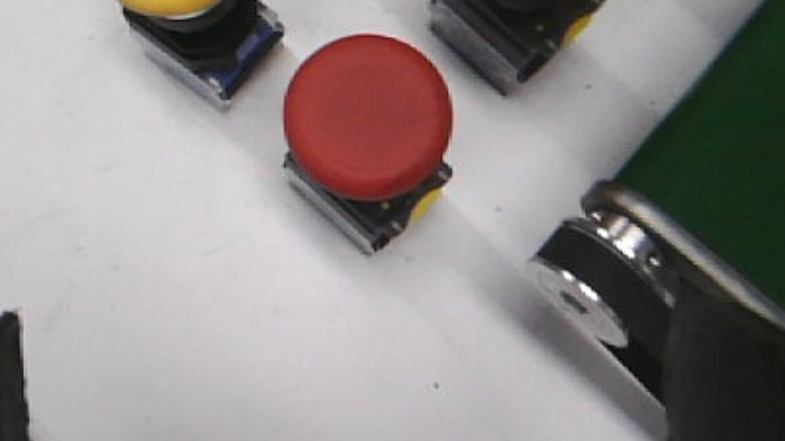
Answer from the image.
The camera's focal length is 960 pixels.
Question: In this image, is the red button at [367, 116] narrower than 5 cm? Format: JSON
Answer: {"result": true}

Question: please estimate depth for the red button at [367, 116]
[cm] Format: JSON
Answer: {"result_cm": 21.5}

